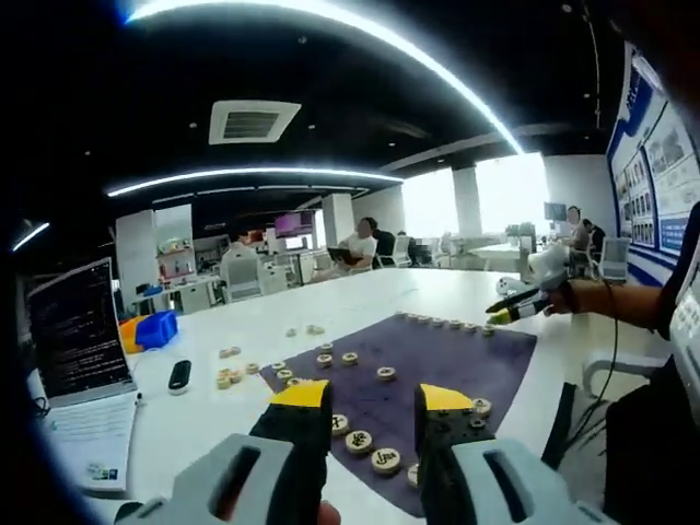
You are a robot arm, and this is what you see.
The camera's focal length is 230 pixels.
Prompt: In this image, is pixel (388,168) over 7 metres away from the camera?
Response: no

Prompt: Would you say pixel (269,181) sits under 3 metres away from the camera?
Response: no

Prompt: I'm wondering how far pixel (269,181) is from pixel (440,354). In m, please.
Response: 5.48 metres

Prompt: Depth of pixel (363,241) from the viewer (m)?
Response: 2.77 metres

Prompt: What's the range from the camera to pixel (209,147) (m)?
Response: 2.24 metres

